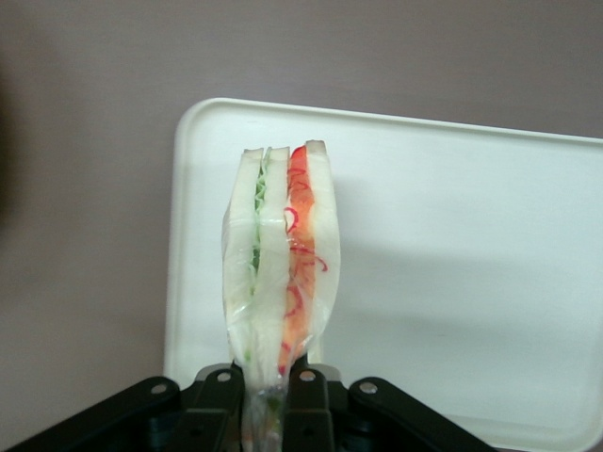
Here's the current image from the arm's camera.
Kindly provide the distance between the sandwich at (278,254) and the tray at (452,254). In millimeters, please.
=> About 211 mm.
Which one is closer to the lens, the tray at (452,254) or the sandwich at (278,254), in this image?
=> The sandwich.
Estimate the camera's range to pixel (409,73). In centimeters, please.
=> About 28.4 cm.
